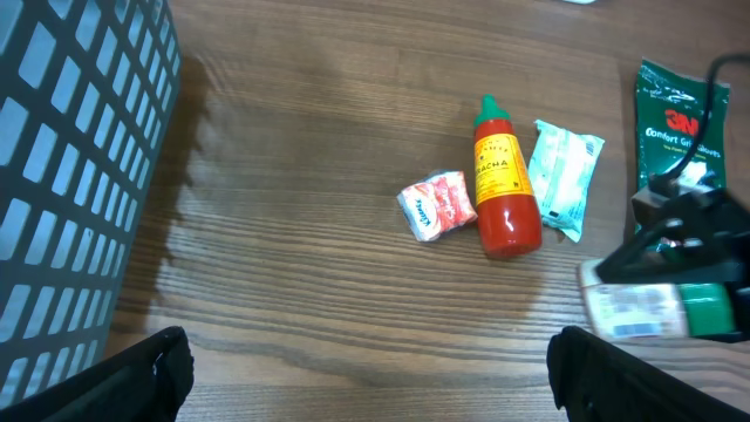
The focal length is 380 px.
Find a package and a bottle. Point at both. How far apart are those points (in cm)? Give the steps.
Package: pixel (436, 204), depth ≈ 37.6 cm
Bottle: pixel (506, 201), depth ≈ 36.5 cm
Difference in the image plane ≈ 6.6 cm
Depth difference = 37.6 - 36.5 = 1.1 cm
Distance = sqrt(difference in the image plane^2 + depth difference^2) = sqrt(6.6^2 + 1.1^2) = 6.7 cm
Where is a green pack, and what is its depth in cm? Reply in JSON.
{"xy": [670, 94], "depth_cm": 49.5}
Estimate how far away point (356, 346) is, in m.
0.359
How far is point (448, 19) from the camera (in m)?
0.473
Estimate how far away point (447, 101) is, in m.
0.443
